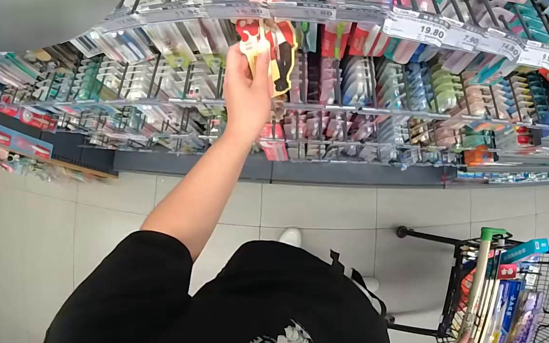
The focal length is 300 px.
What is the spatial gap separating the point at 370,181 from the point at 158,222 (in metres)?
1.253

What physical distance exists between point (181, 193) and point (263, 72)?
21.3 cm

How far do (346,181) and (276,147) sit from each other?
23.86 inches

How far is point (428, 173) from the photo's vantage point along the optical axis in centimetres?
138.7

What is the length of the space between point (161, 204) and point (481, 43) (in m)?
0.495

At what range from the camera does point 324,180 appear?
1490mm

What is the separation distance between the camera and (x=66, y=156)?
3.797 ft

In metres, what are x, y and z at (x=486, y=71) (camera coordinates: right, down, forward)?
(0.432, -0.189, 0.457)

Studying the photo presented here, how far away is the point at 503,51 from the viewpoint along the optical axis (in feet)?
0.933

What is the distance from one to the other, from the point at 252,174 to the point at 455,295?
108.3cm

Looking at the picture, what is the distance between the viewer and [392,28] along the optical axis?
11.43 inches

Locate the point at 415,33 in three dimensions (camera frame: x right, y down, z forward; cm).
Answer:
(16.6, -15.8, 28.9)

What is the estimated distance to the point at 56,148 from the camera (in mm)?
1068

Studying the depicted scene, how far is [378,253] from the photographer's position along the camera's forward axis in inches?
57.87

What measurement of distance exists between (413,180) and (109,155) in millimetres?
1643

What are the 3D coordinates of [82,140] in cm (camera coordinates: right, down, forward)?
(-92.7, -12.0, 119.7)

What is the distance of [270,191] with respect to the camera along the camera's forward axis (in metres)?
1.558

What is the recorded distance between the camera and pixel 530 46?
0.842 feet
